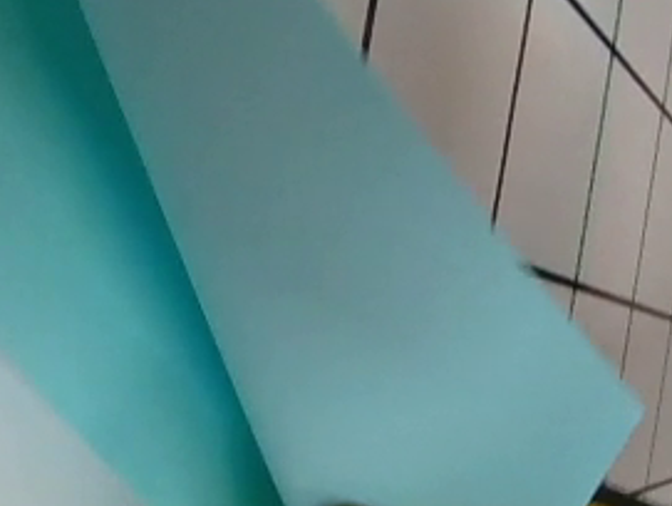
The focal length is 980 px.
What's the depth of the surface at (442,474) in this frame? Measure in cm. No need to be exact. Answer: 15 cm
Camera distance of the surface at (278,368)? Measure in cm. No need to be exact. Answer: 15 cm
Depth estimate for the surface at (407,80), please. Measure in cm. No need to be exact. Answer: 26 cm
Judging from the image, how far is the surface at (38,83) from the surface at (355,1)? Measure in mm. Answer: 106 mm
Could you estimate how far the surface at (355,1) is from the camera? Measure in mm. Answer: 232 mm
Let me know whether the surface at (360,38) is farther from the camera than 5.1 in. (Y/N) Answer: Y
